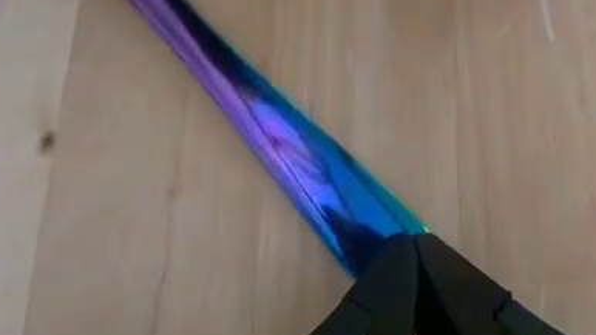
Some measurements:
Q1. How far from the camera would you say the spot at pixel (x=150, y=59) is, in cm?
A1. 12.1 centimetres.

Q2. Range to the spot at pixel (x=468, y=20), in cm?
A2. 12.1 centimetres.

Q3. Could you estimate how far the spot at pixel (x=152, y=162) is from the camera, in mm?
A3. 115 millimetres.

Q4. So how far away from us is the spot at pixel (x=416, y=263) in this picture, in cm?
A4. 8.5 centimetres.

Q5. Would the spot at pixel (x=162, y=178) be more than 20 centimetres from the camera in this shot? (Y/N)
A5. N.

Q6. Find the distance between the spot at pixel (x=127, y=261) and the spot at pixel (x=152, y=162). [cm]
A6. 2.2 centimetres.

